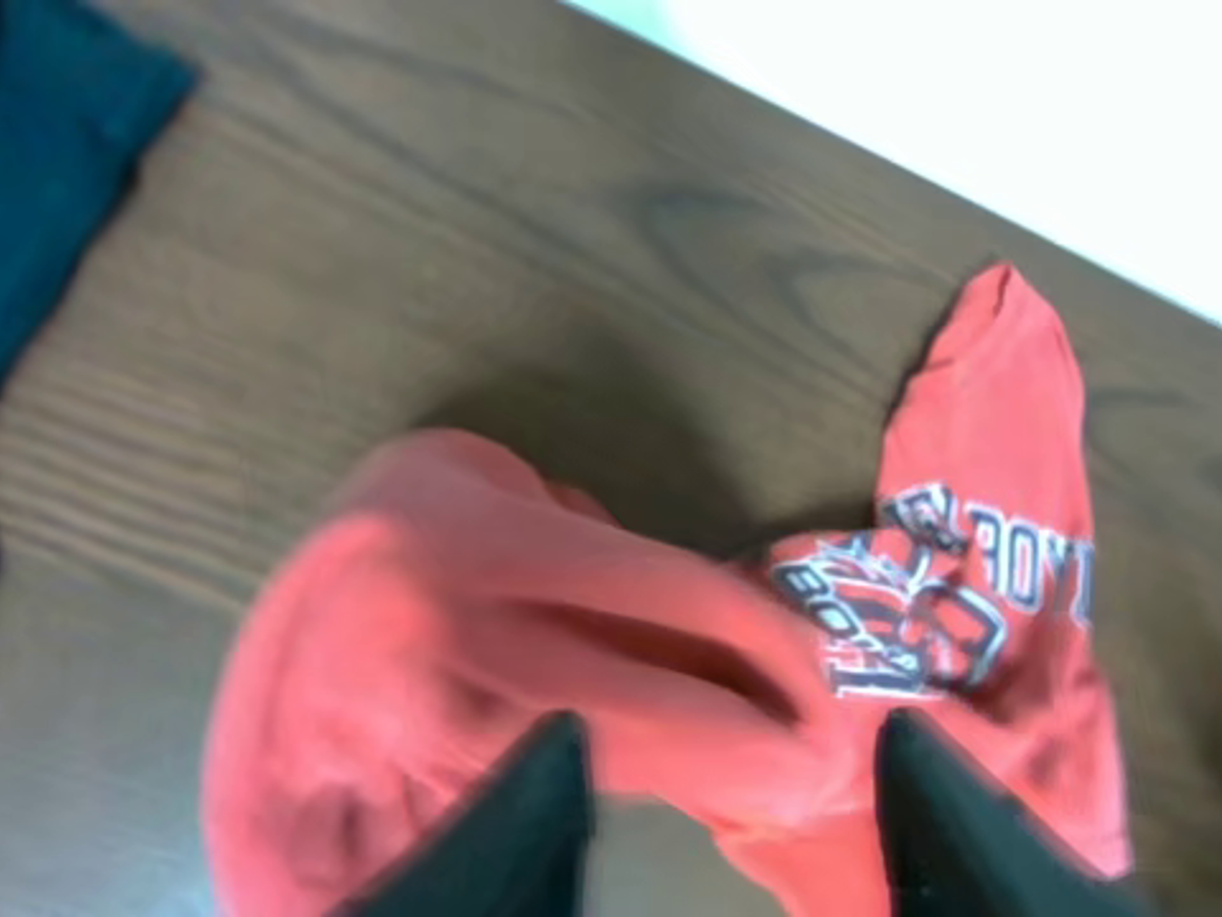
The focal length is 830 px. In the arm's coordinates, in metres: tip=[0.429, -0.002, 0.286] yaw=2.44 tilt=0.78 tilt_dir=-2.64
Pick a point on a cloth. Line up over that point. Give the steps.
Cloth: at (47, 98)
Spot straight below the gripper: (507, 696)
Gap right in the image: about -0.209 m
Gap up in the image: about 0.241 m
Image right, in the arm's axes = (cos(yaw), sin(yaw)) = (cos(2.44), sin(2.44)) = (-0.764, 0.645)
Image up, in the arm's axes = (-sin(yaw), cos(yaw)) = (-0.645, -0.764)
Move = gap right * image right + gap up * image up = -0.209 * (-0.764, 0.645) + 0.241 * (-0.645, -0.764) = (0.004, -0.319) m
Goal = tip + move = (0.429, -0.002) + (0.004, -0.319) = (0.433, -0.321) m
Length of the move = sqrt(0.004^2 + (-0.319)^2) = 0.319 m
Lined up already (within 0.02 m)? 0.319 >= 0.02, so no
